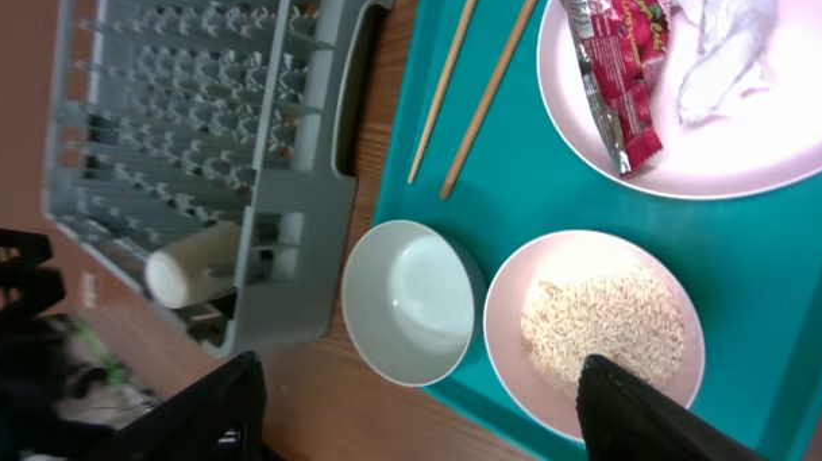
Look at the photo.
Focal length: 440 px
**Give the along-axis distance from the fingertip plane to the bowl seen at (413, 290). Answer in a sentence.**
Ignoring sideways offset, the bowl seen at (413, 290) is ahead of the fingertips along the gripper's axis by 23.5cm.

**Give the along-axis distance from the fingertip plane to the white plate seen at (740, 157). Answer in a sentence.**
Ignoring sideways offset, the white plate seen at (740, 157) is ahead of the fingertips along the gripper's axis by 16.0cm.

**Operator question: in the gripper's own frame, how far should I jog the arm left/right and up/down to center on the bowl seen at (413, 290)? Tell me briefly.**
It's 0.7cm left and 13.6cm down in the gripper's frame.

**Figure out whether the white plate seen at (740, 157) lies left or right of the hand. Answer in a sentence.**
In this image, the white plate seen at (740, 157) sits on the gripper's right.

